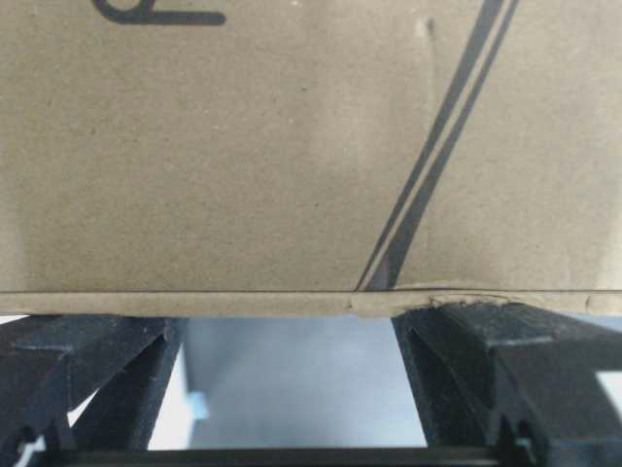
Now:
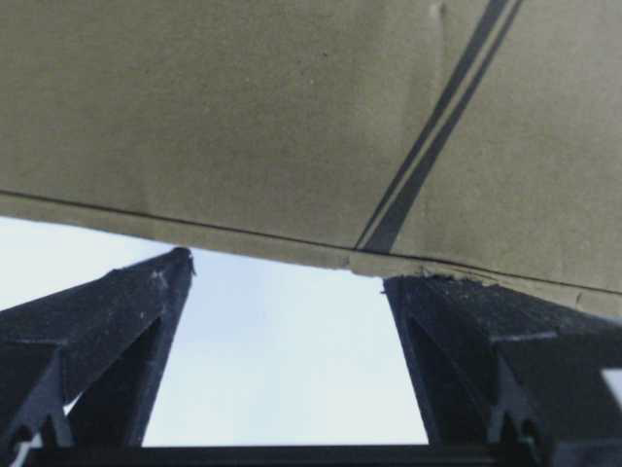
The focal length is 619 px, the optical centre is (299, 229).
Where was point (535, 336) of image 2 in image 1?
on the gripper
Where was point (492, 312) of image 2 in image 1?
on the gripper
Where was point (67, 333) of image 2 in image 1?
on the gripper
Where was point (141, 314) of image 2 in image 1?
on the gripper
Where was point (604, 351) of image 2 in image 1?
on the gripper
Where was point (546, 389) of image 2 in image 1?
on the gripper
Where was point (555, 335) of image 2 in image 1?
on the gripper
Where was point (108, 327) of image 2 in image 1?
on the gripper
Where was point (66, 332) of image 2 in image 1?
on the gripper
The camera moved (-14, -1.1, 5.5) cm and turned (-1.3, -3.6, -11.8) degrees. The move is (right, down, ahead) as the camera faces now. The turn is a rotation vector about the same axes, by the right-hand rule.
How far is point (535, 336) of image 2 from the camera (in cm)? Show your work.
In image 1: it moves with the camera, so can't triangulate
Estimated depth ~ 8.9 cm
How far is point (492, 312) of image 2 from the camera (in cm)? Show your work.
In image 1: it moves with the camera, so can't triangulate
Estimated depth ~ 10.0 cm
